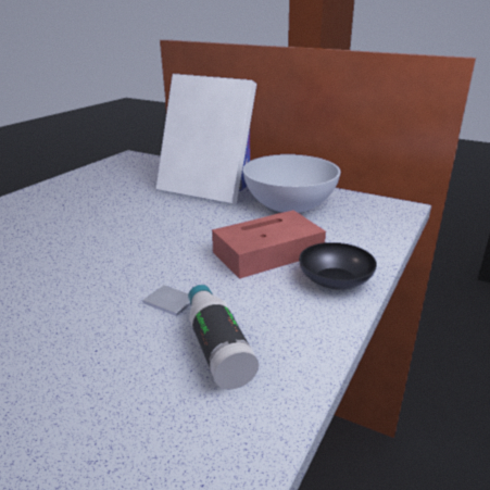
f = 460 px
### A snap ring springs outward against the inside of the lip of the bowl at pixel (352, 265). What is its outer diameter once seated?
10 cm

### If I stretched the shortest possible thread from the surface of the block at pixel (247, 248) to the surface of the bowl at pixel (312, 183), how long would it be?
3 cm

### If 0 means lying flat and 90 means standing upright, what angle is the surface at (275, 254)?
90°

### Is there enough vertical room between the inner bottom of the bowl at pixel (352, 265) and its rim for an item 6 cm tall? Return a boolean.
false

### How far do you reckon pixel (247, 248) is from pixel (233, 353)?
23 cm

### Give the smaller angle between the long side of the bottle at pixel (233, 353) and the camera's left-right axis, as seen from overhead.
70°

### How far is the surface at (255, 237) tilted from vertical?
89°

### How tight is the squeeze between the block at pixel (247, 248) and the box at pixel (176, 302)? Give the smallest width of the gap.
8 cm

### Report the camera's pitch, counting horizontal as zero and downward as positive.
28°

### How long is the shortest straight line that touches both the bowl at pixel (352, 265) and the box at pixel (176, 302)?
15 cm

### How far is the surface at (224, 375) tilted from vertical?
0°

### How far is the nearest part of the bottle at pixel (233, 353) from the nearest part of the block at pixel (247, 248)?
8 cm

